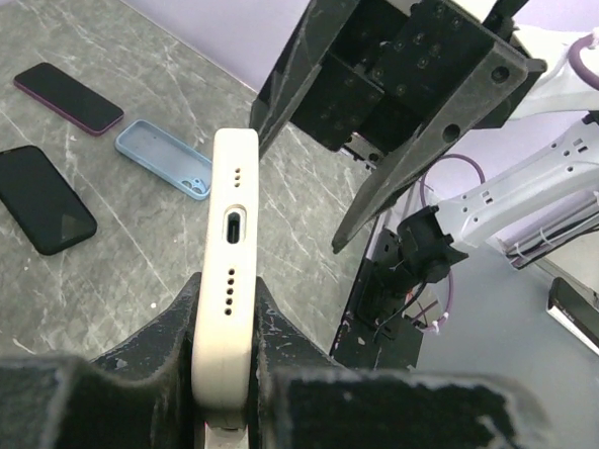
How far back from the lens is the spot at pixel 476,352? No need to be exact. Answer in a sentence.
The depth is 72 centimeters.
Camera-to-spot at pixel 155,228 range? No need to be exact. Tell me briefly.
Depth: 56 centimeters.
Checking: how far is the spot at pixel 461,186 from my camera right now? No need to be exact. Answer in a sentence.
That's 90 centimeters.
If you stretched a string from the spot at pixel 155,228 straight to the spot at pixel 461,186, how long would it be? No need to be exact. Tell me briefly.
61 centimeters or so.
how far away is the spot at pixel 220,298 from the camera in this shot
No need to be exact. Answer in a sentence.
I'd estimate 9 centimeters.
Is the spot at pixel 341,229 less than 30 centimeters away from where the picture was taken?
Yes.
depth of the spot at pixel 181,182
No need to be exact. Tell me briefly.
Estimated at 62 centimeters.
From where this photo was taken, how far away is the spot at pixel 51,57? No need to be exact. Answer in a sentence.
That's 64 centimeters.
